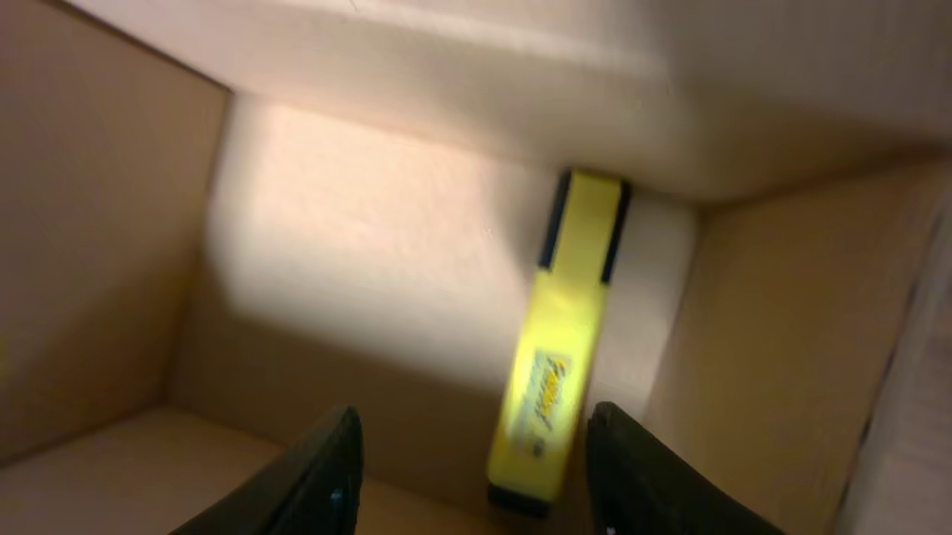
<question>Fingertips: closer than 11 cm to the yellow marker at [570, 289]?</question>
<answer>yep</answer>
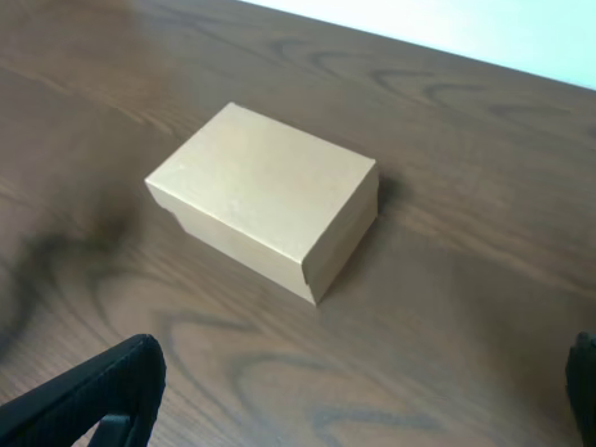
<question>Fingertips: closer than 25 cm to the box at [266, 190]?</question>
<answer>nope</answer>
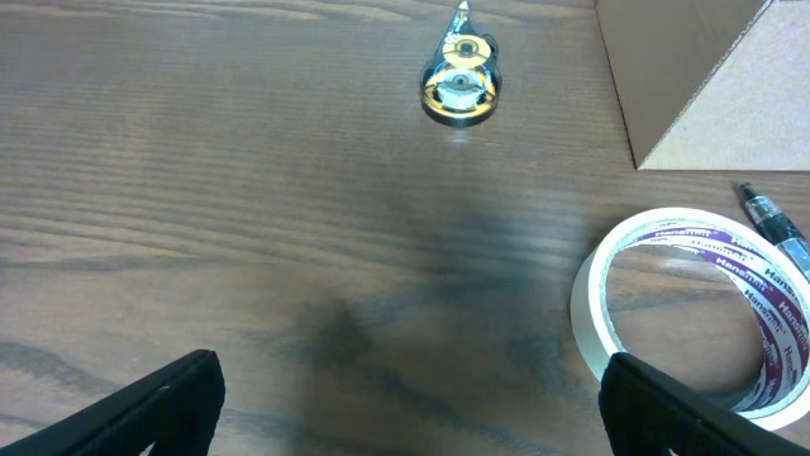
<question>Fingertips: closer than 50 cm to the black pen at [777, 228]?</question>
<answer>yep</answer>
